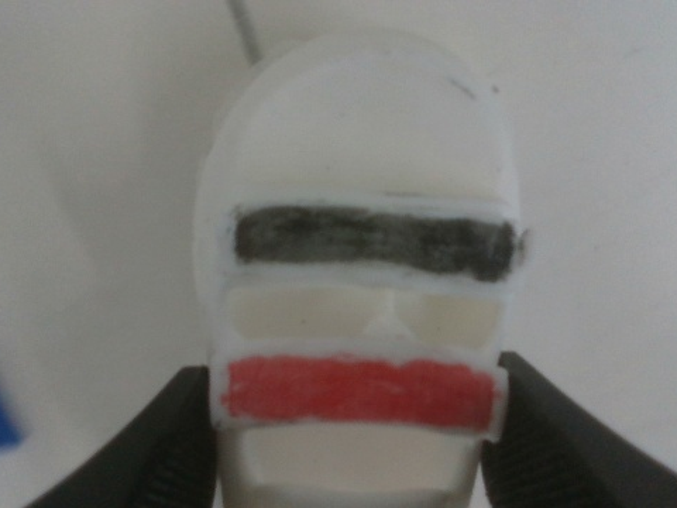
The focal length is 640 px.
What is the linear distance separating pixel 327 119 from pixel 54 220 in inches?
2.54

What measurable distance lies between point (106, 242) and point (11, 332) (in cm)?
2.9

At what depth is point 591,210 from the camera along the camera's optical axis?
13.4 centimetres

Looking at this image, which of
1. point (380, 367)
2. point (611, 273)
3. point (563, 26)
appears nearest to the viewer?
point (380, 367)

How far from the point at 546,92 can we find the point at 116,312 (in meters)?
0.096

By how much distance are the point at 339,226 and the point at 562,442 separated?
1.66 inches

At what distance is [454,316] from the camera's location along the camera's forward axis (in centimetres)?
9.3

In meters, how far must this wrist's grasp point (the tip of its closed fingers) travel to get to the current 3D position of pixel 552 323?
0.053

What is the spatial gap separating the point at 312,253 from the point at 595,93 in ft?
0.237

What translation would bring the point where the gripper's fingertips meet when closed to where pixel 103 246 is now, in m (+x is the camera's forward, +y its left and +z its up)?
(0.007, 0.049, 0.033)

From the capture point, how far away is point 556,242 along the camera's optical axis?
0.444ft

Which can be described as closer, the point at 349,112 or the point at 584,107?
the point at 349,112

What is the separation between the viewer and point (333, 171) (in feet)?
0.297

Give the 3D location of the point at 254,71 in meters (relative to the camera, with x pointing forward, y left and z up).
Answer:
(0.117, 0.015, 0.033)

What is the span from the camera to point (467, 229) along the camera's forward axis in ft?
0.290

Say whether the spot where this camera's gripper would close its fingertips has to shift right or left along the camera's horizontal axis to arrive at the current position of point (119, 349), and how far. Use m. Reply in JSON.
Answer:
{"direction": "left", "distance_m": 0.049}

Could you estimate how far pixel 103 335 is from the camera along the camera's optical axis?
13.4 centimetres

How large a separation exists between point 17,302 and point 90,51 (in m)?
0.053

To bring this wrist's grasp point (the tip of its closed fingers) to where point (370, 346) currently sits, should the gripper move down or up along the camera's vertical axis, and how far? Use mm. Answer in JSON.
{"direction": "up", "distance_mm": 19}

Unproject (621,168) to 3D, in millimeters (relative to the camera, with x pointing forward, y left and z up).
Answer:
(131, -57, 17)

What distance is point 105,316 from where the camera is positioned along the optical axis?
0.132 meters

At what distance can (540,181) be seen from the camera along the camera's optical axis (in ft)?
0.426

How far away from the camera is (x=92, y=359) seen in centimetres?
13.5

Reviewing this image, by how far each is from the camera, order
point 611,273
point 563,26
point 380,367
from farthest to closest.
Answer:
1. point 611,273
2. point 563,26
3. point 380,367

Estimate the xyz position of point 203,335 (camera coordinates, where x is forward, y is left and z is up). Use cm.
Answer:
(13.7, 2.9, -1.7)

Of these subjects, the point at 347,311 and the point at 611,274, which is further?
the point at 611,274

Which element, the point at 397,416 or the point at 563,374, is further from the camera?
the point at 563,374
